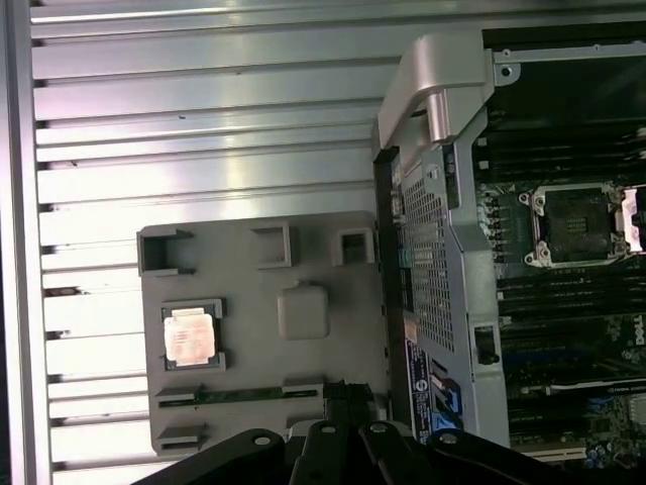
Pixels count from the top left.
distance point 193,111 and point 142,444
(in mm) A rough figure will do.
315
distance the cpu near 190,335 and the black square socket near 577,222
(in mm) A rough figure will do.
364
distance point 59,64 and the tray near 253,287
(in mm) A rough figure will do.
284
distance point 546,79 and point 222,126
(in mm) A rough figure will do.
270
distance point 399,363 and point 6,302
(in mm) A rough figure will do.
365
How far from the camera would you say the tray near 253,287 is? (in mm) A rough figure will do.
367
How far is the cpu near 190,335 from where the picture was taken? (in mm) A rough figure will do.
349
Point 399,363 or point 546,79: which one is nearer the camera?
point 546,79
